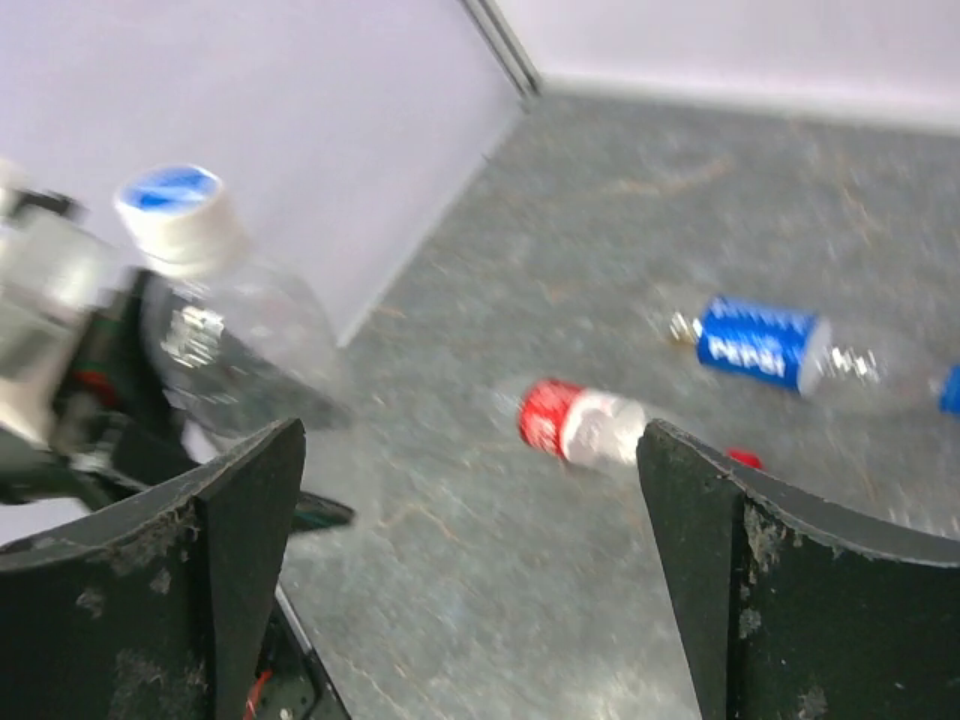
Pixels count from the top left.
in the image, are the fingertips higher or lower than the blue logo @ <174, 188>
lower
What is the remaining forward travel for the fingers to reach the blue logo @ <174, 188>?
0.078 m
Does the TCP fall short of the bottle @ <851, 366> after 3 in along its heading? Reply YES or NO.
YES
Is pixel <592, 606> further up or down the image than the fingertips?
down
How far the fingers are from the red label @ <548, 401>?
0.344 m
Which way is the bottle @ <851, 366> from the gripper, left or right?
right
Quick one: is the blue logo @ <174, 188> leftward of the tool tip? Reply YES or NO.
YES
